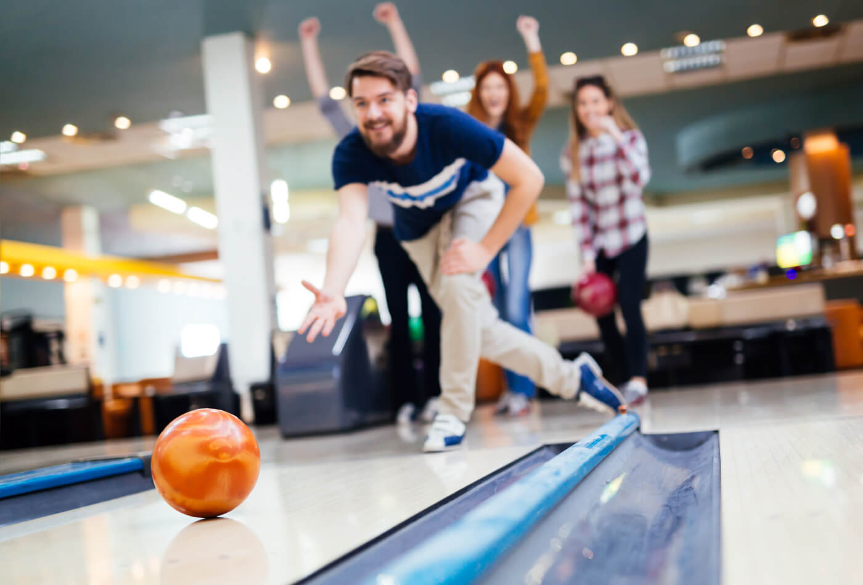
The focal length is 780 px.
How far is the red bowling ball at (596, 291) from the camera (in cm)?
343.9
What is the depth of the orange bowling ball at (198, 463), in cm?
146.7
